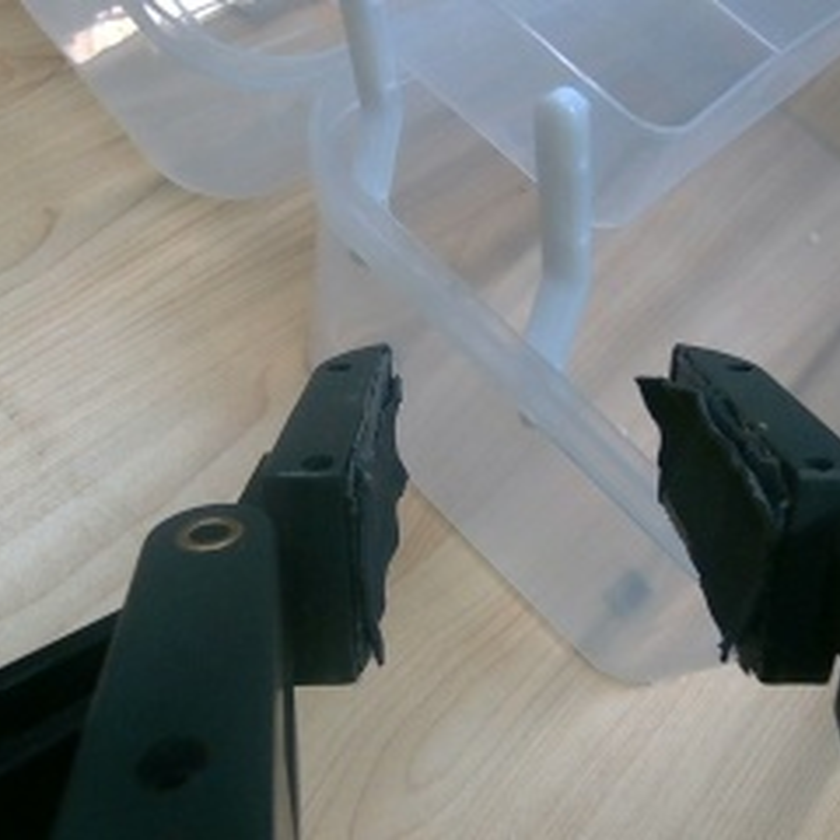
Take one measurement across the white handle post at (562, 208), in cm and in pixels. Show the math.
Actual size: about 5.9 cm
Endpoints: (557, 365), (566, 89)
Apparent size = sqrt((566 - 557)^2 + (365 - 89)^2) = 276 px
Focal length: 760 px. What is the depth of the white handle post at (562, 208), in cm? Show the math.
Depth = focal length * actual size / apparent size = 760 * 5.9 / 276 = 16.2 cm
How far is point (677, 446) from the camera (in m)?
0.109
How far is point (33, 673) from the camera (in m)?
0.068
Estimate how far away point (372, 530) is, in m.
0.089
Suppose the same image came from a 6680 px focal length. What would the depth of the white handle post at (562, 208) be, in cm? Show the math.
Depth = focal length * actual size / apparent size = 6680 * 5.9 / 276 = 142.8 cm
